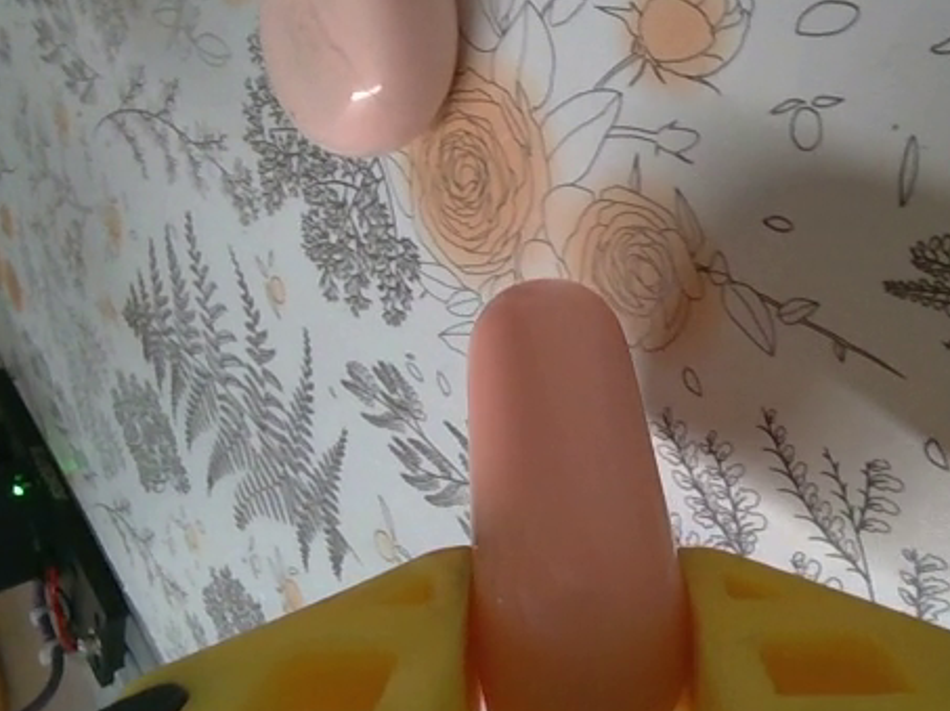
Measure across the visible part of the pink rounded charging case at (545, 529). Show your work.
Physical size ≈ 2.0 cm
Endpoints: (473, 530), (670, 528)
Apparent size = √((670 - 473)² + (530 - 528)²) = 197 px
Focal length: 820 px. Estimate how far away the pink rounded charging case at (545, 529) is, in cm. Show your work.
Depth = focal length · physical size / apparent size = 820 · 2.0 / 197 = 8.3 cm
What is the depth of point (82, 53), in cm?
29.6
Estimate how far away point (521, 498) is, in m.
0.082
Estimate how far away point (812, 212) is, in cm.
11.0
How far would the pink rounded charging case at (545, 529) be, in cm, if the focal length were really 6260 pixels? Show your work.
Depth = focal length · physical size / apparent size = 6260 · 2.0 / 197 = 63.6 cm
